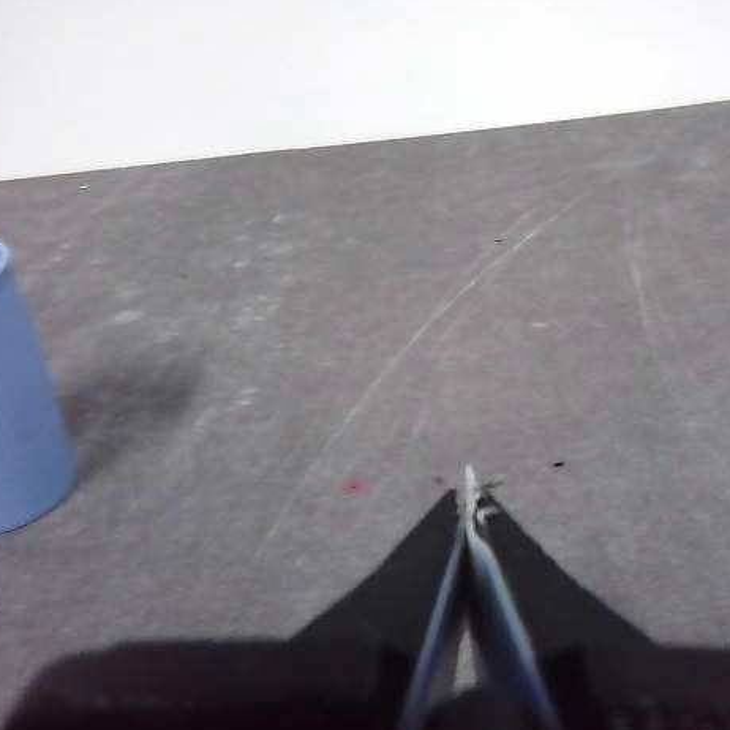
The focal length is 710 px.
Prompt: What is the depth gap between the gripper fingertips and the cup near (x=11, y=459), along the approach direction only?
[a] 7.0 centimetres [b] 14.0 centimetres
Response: b

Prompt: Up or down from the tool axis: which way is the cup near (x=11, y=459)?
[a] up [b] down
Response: b

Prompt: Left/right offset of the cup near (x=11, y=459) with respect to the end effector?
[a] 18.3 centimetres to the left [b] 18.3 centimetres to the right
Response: a

